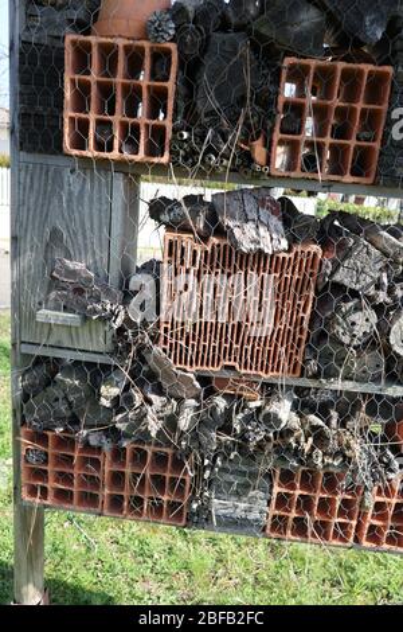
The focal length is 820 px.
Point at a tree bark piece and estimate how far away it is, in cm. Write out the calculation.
Position in the image: (251, 221)
Edge pixels: (216, 194), (286, 249)
Apparent span = sqrt((286 - 216)**2 + (249 - 194)**2) = 89 px
Physical span ~ 16.7 cm
Distance from the camera = focal length * physical span / apparent span = 820 * 16.7 / 89 = 153.9 cm
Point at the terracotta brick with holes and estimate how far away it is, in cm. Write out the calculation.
Position in the image: (231, 303)
Edge pixels: (163, 295), (309, 316)
Apparent span = sqrt((309 - 163)**2 + (316 - 295)**2) = 148 px
Physical span ~ 28.6 cm
Distance from the camera = focal length * physical span / apparent span = 820 * 28.6 / 148 = 158.5 cm
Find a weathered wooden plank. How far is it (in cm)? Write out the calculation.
Position in the image: (61, 234)
Edge pixels: (57, 346), (65, 168)
Apparent span = sqrt((65 - 57)**2 + (346 - 168)**2) = 178 px
Physical span ~ 34.4 cm
Distance from the camera = focal length * physical span / apparent span = 820 * 34.4 / 178 = 158.5 cm
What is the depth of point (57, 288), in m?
1.587
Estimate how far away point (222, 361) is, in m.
1.606
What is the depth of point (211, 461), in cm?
168.1
